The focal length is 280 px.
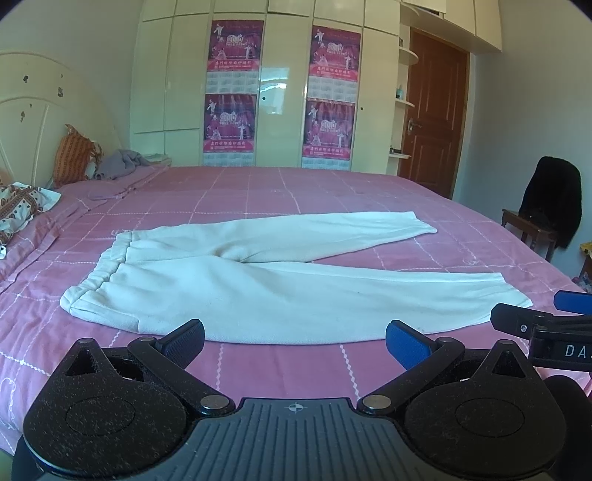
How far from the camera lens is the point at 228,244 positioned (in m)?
0.573

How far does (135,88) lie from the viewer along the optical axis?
1.564 meters

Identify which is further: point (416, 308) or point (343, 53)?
point (343, 53)

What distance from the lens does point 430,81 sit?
229.7cm

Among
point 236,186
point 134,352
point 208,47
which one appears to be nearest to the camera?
point 134,352

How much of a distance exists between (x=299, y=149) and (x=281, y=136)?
0.555 feet

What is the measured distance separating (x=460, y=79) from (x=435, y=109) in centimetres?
59.6

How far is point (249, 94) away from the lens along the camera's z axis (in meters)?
1.777

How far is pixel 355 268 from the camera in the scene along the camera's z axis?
54.1cm

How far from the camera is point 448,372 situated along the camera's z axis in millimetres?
75

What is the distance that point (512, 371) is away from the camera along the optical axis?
67 mm

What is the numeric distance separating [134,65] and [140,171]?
1.126 meters

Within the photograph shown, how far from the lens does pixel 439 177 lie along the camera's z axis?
2850 millimetres

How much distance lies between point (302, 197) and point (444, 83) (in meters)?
2.727

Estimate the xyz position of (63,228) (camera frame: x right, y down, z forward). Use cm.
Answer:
(-69.2, -9.8, 63.2)

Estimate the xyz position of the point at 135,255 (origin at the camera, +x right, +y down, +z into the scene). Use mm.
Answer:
(-304, -9, 479)

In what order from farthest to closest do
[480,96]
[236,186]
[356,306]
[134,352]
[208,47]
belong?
[480,96] > [208,47] > [236,186] > [356,306] > [134,352]

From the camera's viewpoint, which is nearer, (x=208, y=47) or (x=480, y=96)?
(x=208, y=47)

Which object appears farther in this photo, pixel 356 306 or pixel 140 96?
pixel 140 96

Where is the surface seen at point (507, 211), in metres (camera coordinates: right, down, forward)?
(1.646, -0.380, 1.690)

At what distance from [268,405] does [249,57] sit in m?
2.205

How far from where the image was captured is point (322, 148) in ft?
6.747

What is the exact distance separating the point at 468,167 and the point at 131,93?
11.477ft
